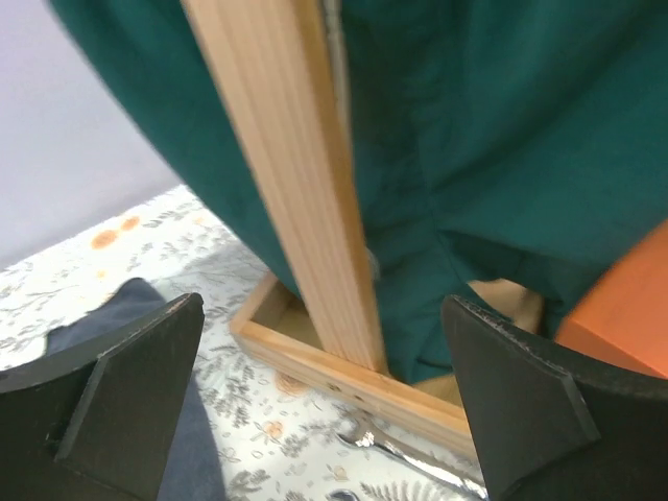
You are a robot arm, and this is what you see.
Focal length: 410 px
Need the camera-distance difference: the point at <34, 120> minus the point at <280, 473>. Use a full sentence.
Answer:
Along the optical axis, the point at <34, 120> is offset behind the point at <280, 473> by 5.9in.
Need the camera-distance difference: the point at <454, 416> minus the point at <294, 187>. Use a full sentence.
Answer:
Along the optical axis, the point at <454, 416> is offset behind the point at <294, 187> by 3.5in.
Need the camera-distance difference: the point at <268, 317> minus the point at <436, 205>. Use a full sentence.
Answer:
Along the optical axis, the point at <268, 317> is offset behind the point at <436, 205> by 4.0in.
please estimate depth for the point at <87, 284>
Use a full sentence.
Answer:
Looking through the camera, the point at <87, 284> is about 19.8in away.
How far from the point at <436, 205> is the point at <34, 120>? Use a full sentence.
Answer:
The point at <34, 120> and the point at <436, 205> sit about 18.7in from each other.
